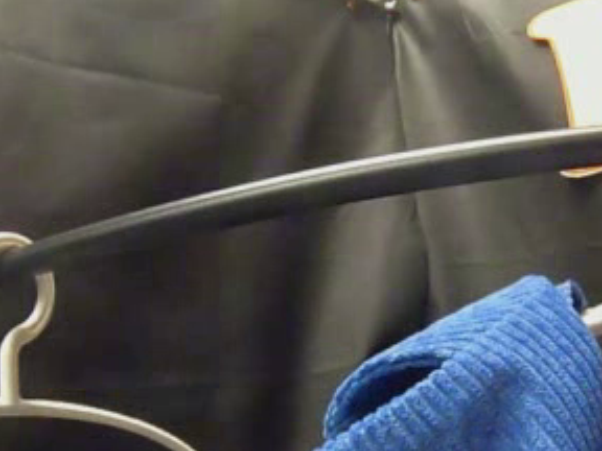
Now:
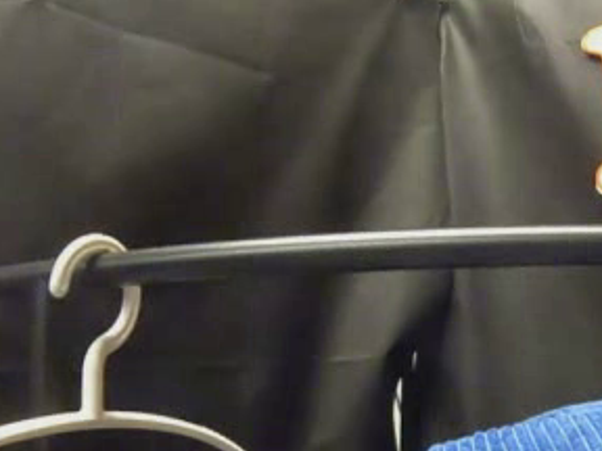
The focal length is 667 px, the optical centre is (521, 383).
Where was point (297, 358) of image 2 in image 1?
[277, 373]
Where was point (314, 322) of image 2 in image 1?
[291, 335]
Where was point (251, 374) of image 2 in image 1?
[228, 391]
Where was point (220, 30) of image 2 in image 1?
[164, 57]
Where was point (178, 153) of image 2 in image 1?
[132, 177]
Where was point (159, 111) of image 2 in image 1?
[110, 138]
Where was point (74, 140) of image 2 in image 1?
[27, 172]
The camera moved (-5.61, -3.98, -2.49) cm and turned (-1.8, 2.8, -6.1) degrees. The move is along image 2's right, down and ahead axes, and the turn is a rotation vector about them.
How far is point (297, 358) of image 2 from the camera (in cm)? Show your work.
Same point in image 1: (277, 373)
Lens distortion: too large to triangulate
Estimated depth ≈ 76.0 cm
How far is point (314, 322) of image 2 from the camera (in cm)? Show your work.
Same point in image 1: (291, 335)
Lens distortion: too large to triangulate
Estimated depth ≈ 78.3 cm
